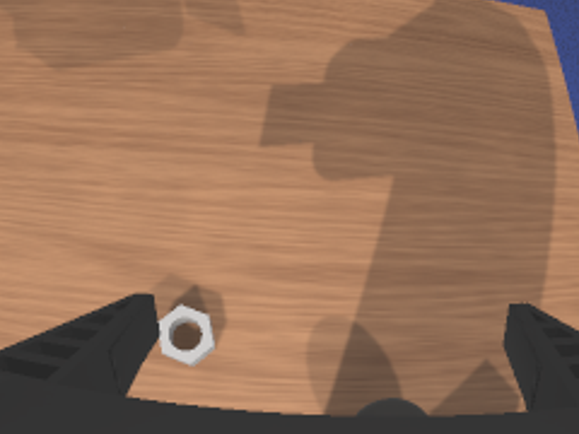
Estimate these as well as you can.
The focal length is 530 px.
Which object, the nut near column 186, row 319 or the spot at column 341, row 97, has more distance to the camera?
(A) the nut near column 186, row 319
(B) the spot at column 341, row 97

(B) the spot at column 341, row 97

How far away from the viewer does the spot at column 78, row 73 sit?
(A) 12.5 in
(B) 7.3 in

(A) 12.5 in

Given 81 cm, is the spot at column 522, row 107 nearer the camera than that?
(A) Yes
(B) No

(A) Yes

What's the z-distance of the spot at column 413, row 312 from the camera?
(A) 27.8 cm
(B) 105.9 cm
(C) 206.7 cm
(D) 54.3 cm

(A) 27.8 cm

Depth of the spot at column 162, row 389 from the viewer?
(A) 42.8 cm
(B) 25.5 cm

(B) 25.5 cm

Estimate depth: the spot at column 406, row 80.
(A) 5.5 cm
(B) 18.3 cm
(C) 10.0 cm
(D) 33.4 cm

(D) 33.4 cm

